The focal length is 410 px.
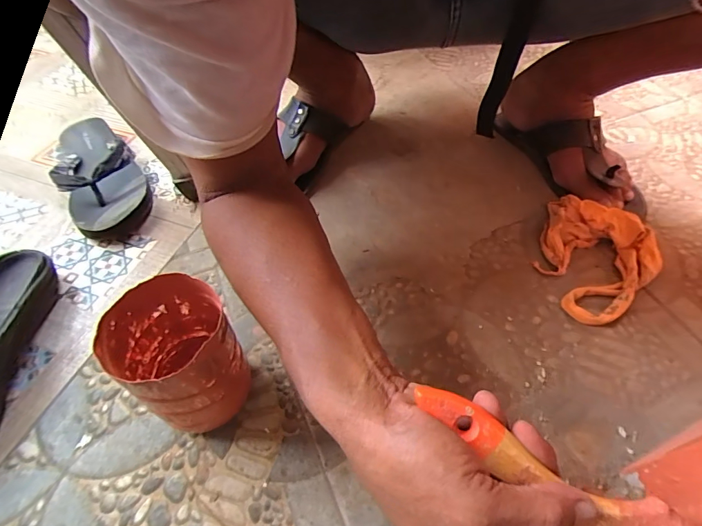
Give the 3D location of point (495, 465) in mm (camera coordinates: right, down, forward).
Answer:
(74, 104, 209)

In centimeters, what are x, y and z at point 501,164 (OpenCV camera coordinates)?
(21.8, -14.3, 58.8)

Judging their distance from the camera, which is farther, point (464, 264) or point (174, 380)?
point (464, 264)

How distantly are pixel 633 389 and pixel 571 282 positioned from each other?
126mm

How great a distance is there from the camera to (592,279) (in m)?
0.466

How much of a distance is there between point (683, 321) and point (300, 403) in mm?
414

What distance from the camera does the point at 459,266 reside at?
1.573 ft

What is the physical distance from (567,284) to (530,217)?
0.108 meters

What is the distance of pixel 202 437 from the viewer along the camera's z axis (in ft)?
1.170

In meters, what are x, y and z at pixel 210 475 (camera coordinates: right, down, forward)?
(-0.119, 0.179, 0.342)

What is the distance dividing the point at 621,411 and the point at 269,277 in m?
0.346

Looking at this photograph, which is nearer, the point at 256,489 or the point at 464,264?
the point at 256,489

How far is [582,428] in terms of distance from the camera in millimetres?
369

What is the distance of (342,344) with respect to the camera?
260mm

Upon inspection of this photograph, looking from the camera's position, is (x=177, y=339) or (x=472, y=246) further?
(x=472, y=246)

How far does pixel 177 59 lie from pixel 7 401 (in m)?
0.354

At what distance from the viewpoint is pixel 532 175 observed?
0.576 metres

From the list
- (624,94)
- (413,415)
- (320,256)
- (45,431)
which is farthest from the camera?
(624,94)

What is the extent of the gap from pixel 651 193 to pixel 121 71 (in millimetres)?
639

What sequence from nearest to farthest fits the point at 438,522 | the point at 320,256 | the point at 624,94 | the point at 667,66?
the point at 438,522 → the point at 320,256 → the point at 667,66 → the point at 624,94

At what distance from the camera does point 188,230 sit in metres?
0.516

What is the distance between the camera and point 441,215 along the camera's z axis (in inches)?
20.83

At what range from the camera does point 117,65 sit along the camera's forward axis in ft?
0.911
